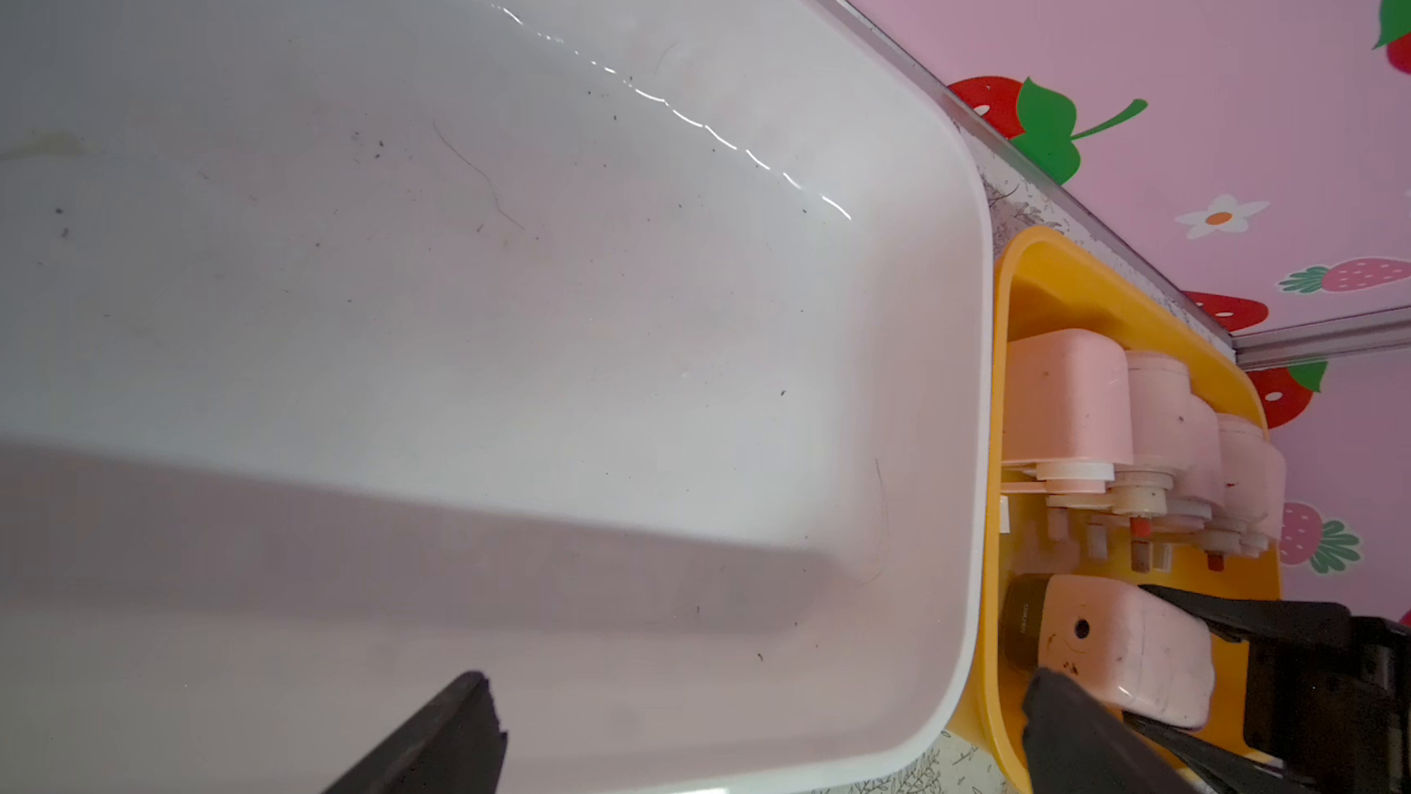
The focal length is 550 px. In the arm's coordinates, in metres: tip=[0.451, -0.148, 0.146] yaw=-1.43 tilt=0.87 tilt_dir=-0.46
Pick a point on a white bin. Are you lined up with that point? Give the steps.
White bin: pixel (510, 291)
Going straight down, the gripper lands at: (569, 595)
Gap right in the picture ≈ -0.030 m
Gap up in the picture ≈ 0.101 m
Picture right, in the arm's axes = (cos(yaw), sin(yaw)) = (cos(-1.43), sin(-1.43)) = (0.140, -0.990)
Picture up, in the arm's axes = (-sin(yaw), cos(yaw)) = (0.990, 0.140)
Move = gap right * picture right + gap up * picture up = -0.030 * (0.140, -0.990) + 0.101 * (0.990, 0.140) = (0.096, 0.044) m
New position = tip + move = (0.451, -0.148) + (0.096, 0.044) = (0.547, -0.104) m
Length of the move = sqrt(0.096^2 + 0.044^2) = 0.106 m
Lined up (within 0.02 m)? 0.106 >= 0.02, so no
